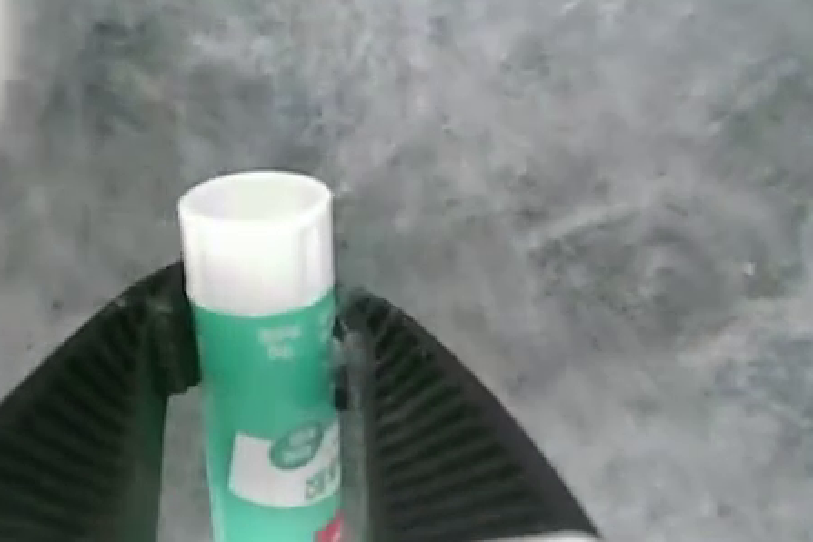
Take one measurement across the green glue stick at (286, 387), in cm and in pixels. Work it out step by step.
Physical size ≈ 2.0 cm
Opposite edges: (202, 392), (337, 385)
Size in pixels = √((337 − 202)² + (392 − 385)²) = 135 px
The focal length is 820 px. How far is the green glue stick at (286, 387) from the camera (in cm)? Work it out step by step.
Distance = focal length × physical size ÷ size in pixels = 820 × 2.0 ÷ 135 = 12.1 cm
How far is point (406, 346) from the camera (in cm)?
11.2
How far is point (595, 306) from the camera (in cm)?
13.6
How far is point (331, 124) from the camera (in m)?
0.127
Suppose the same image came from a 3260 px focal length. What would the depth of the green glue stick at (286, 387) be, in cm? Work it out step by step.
Distance = focal length × physical size ÷ size in pixels = 3260 × 2.0 ÷ 135 = 48.3 cm
